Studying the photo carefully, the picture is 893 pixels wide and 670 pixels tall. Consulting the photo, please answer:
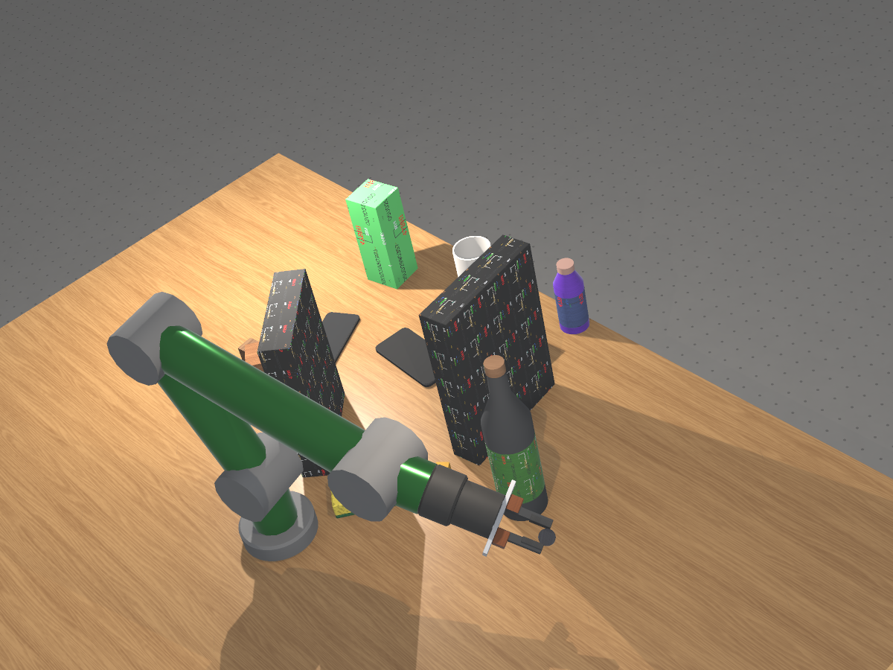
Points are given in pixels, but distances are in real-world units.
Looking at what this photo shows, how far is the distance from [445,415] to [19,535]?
0.746 metres

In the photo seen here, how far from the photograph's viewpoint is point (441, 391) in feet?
7.147

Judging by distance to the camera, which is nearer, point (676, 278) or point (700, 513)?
point (700, 513)

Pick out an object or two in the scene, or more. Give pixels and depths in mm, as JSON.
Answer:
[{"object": "phone", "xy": [408, 355], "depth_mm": 2470}]

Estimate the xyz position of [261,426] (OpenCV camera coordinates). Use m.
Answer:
(-0.252, 0.125, 1.895)

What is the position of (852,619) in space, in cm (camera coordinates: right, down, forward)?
(55.6, 39.0, 190.7)

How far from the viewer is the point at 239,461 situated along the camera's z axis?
6.821ft

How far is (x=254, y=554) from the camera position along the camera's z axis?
2.177m

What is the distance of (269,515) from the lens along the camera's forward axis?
7.017 ft

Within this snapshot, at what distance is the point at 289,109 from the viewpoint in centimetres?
440.5

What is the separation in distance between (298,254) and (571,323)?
2.075ft

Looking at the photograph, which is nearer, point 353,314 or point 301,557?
point 301,557

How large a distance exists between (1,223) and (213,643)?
97.87 inches

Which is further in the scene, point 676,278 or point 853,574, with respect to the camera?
point 676,278

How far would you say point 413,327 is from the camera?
2537mm

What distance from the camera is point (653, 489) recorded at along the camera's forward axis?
7.041ft

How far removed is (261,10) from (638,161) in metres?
1.751

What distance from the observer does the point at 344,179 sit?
13.304 feet
